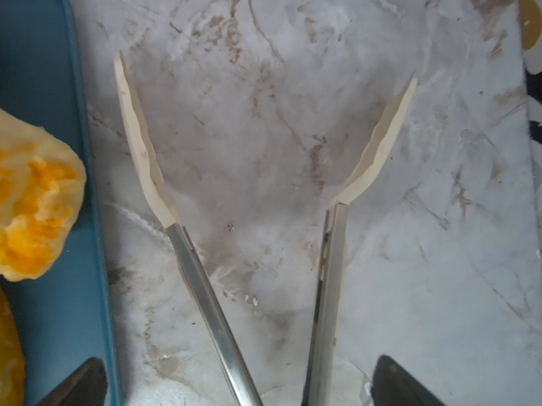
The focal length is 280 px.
1. State the gripper-frame displacement from the fingertips to the blue tray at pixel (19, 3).
12.0 cm to the left, 11.6 cm up, 12.6 cm forward
